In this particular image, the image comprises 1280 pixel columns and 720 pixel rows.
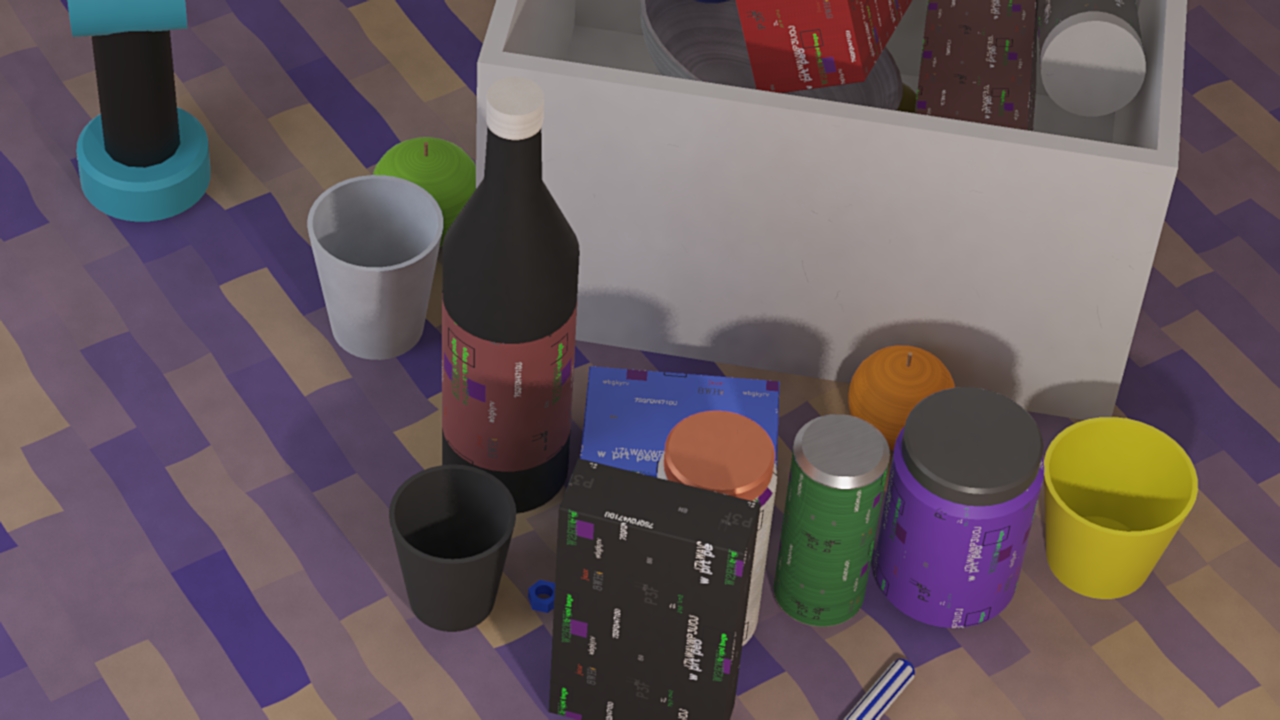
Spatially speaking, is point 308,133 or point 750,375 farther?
point 308,133

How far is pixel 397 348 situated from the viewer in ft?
5.803

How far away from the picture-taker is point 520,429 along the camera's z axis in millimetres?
1640

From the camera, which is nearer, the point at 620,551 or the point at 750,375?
the point at 620,551

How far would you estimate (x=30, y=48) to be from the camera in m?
1.946

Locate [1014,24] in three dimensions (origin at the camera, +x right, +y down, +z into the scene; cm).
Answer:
(23.1, -20.7, 177.0)

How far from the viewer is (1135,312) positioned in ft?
5.561

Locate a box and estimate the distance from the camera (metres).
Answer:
(649,597), 1.501 metres

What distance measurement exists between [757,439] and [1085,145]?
258mm

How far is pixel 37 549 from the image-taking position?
5.448 feet

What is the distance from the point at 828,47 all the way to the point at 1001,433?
25.5 centimetres

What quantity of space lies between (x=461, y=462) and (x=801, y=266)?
235 mm

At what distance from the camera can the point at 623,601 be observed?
151.0 cm

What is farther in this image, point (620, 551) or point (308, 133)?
point (308, 133)

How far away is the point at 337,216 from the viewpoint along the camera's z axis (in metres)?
1.754

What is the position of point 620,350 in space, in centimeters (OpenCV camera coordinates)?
(-1.2, -0.6, 178.9)

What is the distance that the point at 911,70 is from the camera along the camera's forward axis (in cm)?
196.7

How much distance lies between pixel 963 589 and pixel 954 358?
182 millimetres

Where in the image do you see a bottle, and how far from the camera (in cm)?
[510, 311], 156.5 cm
